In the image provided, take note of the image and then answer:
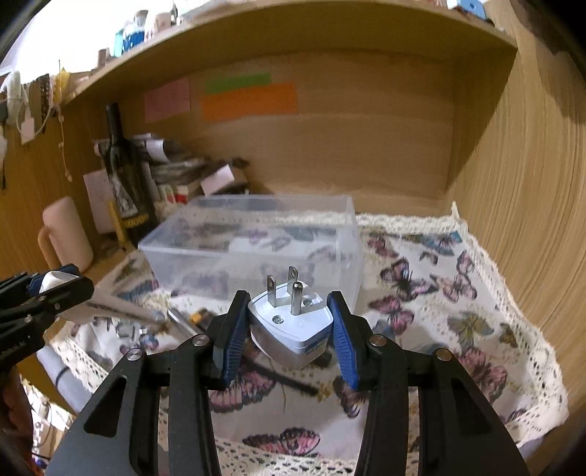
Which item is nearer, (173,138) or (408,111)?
(408,111)

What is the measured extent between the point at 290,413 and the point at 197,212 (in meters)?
0.342

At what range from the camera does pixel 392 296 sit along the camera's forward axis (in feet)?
0.813

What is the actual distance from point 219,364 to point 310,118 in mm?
429

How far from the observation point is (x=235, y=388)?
0.165 metres

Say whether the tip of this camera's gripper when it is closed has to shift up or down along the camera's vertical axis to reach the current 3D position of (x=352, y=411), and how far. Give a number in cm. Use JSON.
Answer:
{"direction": "down", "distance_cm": 9.9}

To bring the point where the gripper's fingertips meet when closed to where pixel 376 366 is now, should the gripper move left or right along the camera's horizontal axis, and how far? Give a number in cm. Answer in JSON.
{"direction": "right", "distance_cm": 3.1}

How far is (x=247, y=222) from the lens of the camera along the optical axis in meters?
0.416

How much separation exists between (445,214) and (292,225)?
32.4 centimetres

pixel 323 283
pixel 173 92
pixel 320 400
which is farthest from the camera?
pixel 173 92

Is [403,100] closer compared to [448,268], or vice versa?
[448,268]

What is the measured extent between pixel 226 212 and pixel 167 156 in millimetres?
176

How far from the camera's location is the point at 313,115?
38.1 centimetres

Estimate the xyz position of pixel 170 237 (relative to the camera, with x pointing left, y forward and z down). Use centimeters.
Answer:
(16.8, 29.4, -0.9)

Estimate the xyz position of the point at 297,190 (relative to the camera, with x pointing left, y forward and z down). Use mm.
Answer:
(-21, 470, -110)

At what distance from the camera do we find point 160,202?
0.400m

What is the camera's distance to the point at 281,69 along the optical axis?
1.109 ft

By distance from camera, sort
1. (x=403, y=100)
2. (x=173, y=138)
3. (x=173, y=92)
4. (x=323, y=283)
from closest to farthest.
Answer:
(x=323, y=283) → (x=403, y=100) → (x=173, y=92) → (x=173, y=138)

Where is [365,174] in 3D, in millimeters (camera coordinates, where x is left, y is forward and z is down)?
(-157, 421, -138)

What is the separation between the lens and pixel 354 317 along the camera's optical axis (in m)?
0.095

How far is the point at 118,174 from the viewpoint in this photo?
30.7cm

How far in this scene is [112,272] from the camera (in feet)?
1.036

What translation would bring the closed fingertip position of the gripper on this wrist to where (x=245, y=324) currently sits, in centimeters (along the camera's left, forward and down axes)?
(2.1, -2.7, 0.2)

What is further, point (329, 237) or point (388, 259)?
point (329, 237)

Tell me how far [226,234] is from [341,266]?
25.9 centimetres

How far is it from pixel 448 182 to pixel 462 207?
0.269 feet

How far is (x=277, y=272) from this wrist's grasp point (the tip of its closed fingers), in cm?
8.6
